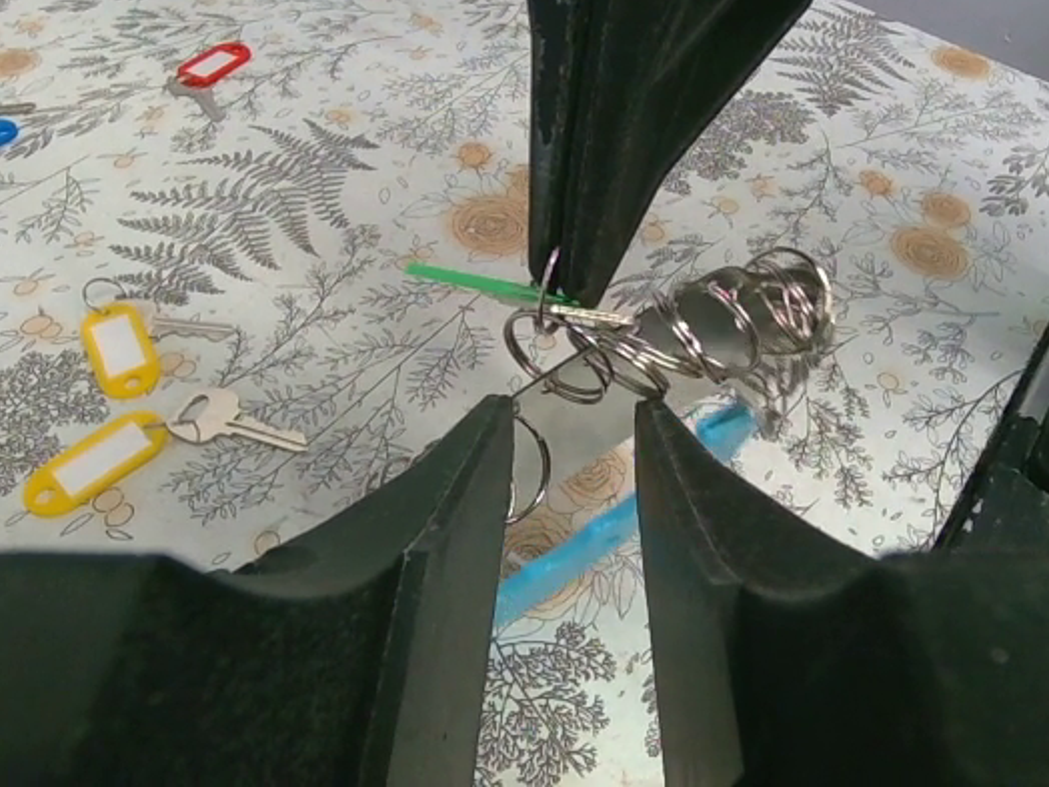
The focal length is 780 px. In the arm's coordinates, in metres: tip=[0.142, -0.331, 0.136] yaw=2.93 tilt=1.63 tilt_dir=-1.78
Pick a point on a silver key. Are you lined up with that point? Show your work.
Silver key: at (213, 415)
Spot straight below the gripper: (526, 660)
Offset right in the image ≈ -0.122 m
Offset up in the image ≈ 0.085 m
Image right, in the arm's axes = (cos(yaw), sin(yaw)) = (cos(2.93), sin(2.93)) = (-0.978, 0.210)
Image up, in the arm's axes = (-sin(yaw), cos(yaw)) = (-0.210, -0.978)
Move = offset right × image right + offset up × image up = -0.122 × (-0.978, 0.210) + 0.085 × (-0.210, -0.978) = (0.101, -0.109) m
New position = tip + move = (0.142, -0.331) + (0.101, -0.109) = (0.243, -0.440) m
Distance to move = √(0.101² + (-0.109)²) = 0.149 m
Lined up (within 0.02 m)? 0.149 ≥ 0.02, so no
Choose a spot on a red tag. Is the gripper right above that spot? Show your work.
Red tag: at (209, 67)
Spot straight below the gripper: (526, 660)
Offset right in the image ≈ -0.198 m
Offset up in the image ≈ 0.322 m
Image right, in the arm's axes = (cos(yaw), sin(yaw)) = (cos(2.93), sin(2.93)) = (-0.978, 0.210)
Image up, in the arm's axes = (-sin(yaw), cos(yaw)) = (-0.210, -0.978)
Move = offset right × image right + offset up × image up = -0.198 × (-0.978, 0.210) + 0.322 × (-0.210, -0.978) = (0.126, -0.356) m
New position = tip + move = (0.142, -0.331) + (0.126, -0.356) = (0.268, -0.687) m
Distance to move = √(0.126² + (-0.356)²) = 0.378 m
Lined up (within 0.02 m)? 0.378 ≥ 0.02, so no
